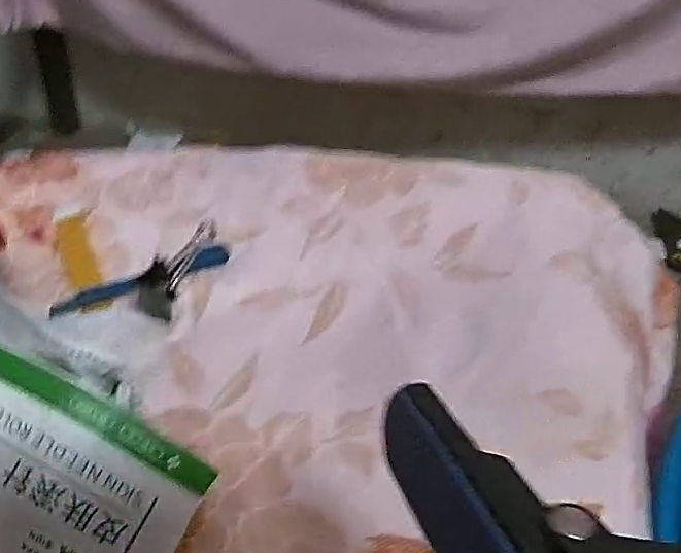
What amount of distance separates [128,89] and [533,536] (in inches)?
52.33

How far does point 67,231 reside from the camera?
273mm

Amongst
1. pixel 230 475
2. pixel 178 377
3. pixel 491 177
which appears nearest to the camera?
pixel 230 475

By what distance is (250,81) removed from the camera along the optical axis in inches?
46.18

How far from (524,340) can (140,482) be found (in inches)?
5.45

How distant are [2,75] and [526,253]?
144.5cm

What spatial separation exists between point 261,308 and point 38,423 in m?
0.12

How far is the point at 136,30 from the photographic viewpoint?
3.308 ft

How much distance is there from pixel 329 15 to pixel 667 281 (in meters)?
0.76

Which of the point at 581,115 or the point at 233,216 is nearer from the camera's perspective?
the point at 233,216

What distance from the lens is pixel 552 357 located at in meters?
0.21

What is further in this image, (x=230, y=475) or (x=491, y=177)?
(x=491, y=177)

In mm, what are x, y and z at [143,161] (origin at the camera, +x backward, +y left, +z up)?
(-311, 101, 60)

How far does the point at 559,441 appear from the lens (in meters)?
0.19

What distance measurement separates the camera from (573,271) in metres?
0.24

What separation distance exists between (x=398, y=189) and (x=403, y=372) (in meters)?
0.10

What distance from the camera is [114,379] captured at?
169 mm

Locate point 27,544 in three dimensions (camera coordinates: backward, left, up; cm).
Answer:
(-12.5, 6.8, -6.5)

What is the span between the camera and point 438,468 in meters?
0.10

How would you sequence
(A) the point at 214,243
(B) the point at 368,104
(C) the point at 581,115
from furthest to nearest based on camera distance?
(B) the point at 368,104, (C) the point at 581,115, (A) the point at 214,243

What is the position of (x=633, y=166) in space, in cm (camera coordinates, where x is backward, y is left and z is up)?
(-107.4, -55.5, 18.0)

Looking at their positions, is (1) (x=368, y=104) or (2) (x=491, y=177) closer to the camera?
(2) (x=491, y=177)

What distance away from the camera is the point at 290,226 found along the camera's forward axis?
0.27 metres
